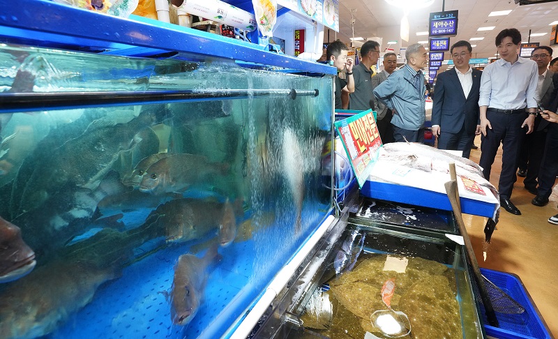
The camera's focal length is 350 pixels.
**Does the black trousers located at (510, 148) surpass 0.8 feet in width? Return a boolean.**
True

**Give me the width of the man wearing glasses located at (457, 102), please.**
1.6 feet

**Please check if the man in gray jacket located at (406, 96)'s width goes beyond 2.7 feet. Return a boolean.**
False

